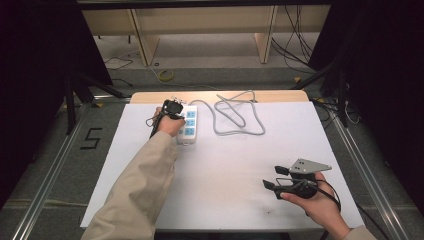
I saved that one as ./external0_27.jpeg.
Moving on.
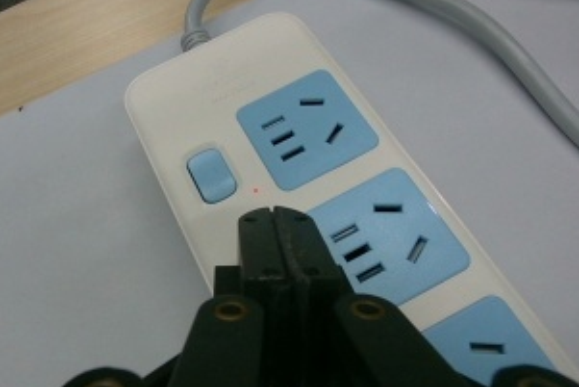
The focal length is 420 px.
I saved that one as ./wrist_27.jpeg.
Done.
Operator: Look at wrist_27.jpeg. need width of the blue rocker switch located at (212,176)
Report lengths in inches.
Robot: 0.5
